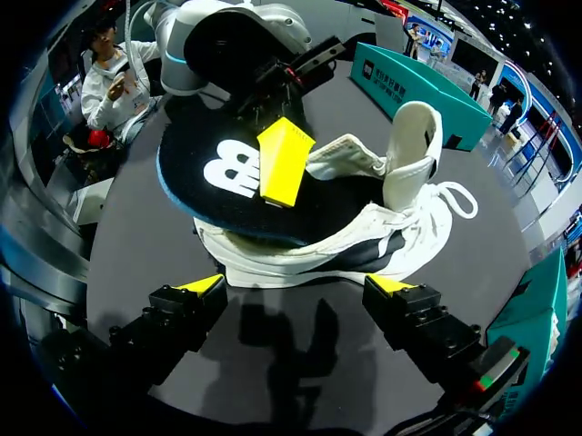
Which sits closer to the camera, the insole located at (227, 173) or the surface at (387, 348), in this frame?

The insole located at (227, 173).

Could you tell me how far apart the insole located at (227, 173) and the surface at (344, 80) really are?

Approximately 60.9 centimetres.

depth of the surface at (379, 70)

Approximately 36.4 centimetres.

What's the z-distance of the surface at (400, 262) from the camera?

Approximately 16.7 centimetres.

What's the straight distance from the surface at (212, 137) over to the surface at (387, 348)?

Approximately 24.4 centimetres.

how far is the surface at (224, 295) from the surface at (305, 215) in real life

Approximately 6.9 centimetres.

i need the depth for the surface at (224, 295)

Approximately 10.2 centimetres.

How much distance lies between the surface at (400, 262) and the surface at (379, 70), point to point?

Approximately 46.8 centimetres.

